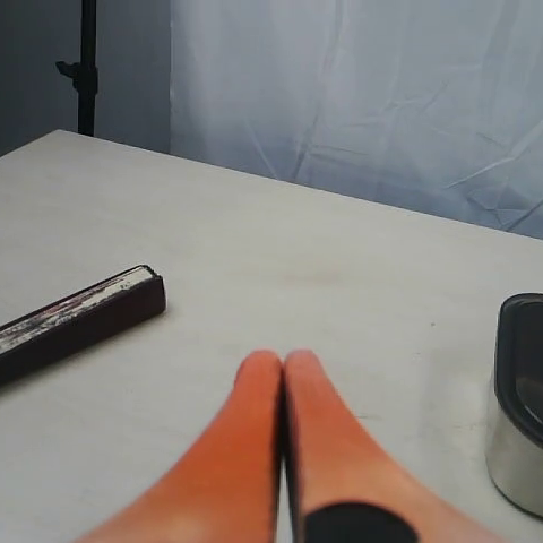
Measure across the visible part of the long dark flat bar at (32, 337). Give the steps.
Physical span ≈ 3.7 cm
Edges: (23, 316), (46, 366)
Span in the image = √((46 − 23)² + (366 − 316)²) = 55 px
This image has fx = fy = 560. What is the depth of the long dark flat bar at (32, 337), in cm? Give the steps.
Depth = focal length × physical span / span in the image = 560 × 3.7 / 55 = 37.7 cm
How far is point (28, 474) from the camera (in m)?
0.309
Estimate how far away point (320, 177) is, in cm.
79.4
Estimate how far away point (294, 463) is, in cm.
8.7
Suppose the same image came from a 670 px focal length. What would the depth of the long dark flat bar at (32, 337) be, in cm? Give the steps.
Depth = focal length × physical span / span in the image = 670 × 3.7 / 55 = 45.1 cm
